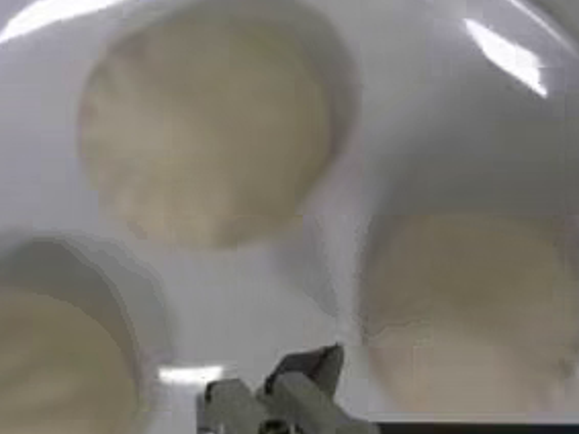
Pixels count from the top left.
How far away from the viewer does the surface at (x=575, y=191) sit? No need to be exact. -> about 24 centimetres
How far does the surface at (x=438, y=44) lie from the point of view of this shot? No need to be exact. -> about 24 centimetres
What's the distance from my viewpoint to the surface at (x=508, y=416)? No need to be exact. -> about 25 centimetres
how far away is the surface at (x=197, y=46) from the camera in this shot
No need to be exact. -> about 25 centimetres
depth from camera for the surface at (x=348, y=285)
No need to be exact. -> about 25 centimetres
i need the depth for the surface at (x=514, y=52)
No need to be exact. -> about 23 centimetres
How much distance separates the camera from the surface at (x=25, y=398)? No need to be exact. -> about 24 centimetres
